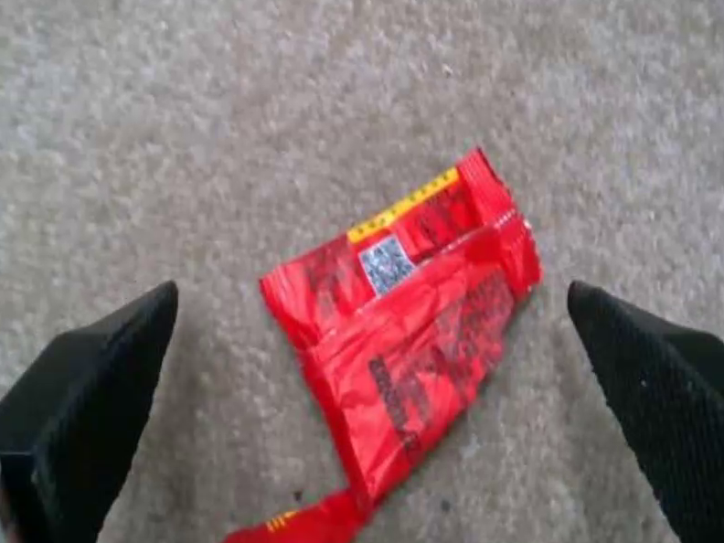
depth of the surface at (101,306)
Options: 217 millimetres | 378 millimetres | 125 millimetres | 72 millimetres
125 millimetres
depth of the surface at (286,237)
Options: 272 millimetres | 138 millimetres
138 millimetres
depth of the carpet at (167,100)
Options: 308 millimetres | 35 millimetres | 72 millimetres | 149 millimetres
149 millimetres
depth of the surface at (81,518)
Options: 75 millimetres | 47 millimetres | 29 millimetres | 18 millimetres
75 millimetres
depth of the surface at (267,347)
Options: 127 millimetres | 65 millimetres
127 millimetres
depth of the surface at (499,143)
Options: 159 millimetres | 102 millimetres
159 millimetres
